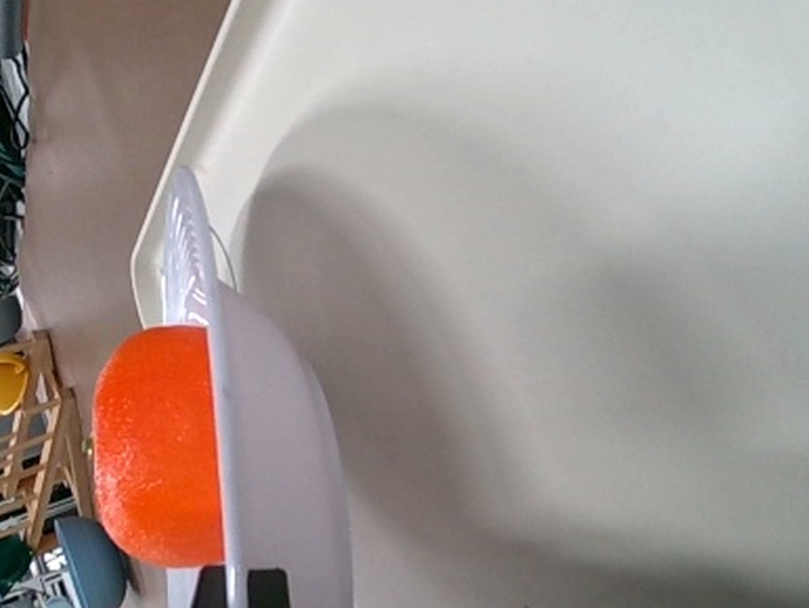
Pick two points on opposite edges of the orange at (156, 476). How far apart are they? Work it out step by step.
Real span ~ 6.2 cm
Opposite edges: (146, 329), (163, 567)
Span in the image = sqrt((163 - 146)**2 + (567 - 329)**2) = 239 px
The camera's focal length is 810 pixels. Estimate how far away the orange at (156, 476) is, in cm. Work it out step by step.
Depth = focal length * real span / span in the image = 810 * 6.2 / 239 = 21.0 cm
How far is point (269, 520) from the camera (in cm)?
16.1
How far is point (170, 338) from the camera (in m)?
0.21
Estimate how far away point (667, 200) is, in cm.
13.0
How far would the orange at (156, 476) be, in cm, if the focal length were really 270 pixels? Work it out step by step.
Depth = focal length * real span / span in the image = 270 * 6.2 / 239 = 7.0 cm
